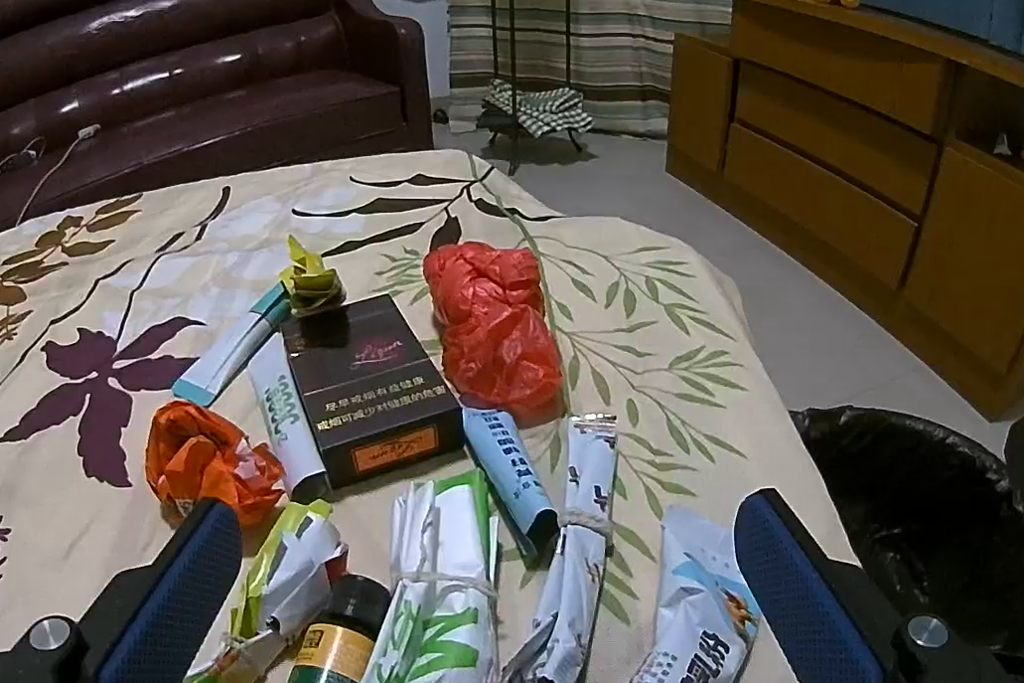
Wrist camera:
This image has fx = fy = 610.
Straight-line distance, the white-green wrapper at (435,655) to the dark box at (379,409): 101 millimetres.
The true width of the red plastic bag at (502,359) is 44 millimetres.
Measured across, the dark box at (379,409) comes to 53 millimetres.
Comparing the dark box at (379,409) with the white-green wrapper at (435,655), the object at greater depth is the dark box.
